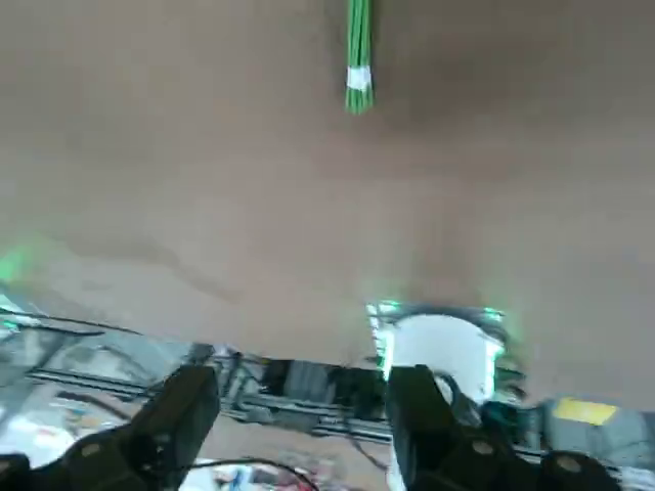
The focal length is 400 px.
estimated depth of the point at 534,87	12.0in
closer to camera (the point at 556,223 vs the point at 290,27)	the point at 290,27
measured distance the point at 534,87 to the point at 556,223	6.3in
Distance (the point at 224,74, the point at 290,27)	3.1in
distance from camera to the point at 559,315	20.9in
